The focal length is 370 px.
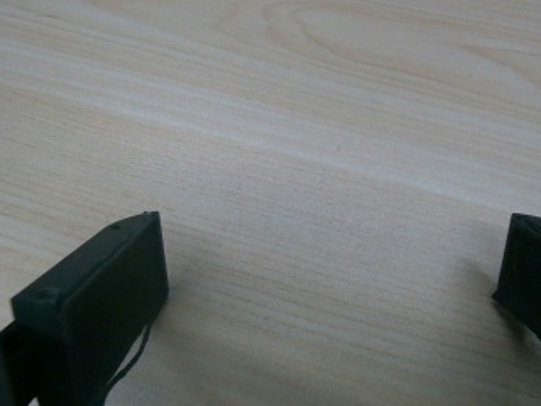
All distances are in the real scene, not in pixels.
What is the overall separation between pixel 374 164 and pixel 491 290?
0.160 feet

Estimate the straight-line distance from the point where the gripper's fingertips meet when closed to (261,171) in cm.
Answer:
2.8

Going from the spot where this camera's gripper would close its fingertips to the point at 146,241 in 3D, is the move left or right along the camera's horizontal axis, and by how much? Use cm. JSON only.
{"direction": "left", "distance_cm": 4.3}

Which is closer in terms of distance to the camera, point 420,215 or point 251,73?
point 420,215

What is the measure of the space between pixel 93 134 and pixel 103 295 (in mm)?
80

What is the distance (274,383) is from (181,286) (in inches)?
1.36

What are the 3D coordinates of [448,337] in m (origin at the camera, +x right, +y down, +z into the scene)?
(0.045, 0.034, 0.089)

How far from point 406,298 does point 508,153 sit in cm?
6.2

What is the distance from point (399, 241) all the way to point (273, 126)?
0.056m

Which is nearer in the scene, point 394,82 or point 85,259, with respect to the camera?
point 85,259

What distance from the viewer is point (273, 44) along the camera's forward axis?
0.470 ft

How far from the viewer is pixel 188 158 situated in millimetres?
120

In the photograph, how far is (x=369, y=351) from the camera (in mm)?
89

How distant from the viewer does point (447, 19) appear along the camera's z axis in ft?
0.478

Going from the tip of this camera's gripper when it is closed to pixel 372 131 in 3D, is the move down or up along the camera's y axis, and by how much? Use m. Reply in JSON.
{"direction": "up", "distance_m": 0.033}

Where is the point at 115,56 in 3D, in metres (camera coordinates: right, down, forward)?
(-0.059, -0.056, 0.145)

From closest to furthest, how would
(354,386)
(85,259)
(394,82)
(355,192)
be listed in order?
1. (85,259)
2. (354,386)
3. (355,192)
4. (394,82)

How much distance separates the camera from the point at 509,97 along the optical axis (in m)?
0.125

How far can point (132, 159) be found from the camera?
4.78 inches

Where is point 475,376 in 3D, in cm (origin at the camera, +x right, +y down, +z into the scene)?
(5.0, 4.2, 8.5)

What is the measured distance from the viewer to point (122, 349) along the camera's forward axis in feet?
0.232

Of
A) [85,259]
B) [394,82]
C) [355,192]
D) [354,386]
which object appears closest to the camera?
[85,259]

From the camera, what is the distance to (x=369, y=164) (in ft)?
0.377

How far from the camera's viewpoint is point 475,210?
0.105 m

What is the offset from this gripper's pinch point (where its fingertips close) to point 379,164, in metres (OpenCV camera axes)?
(0.017, -0.021, 0.003)
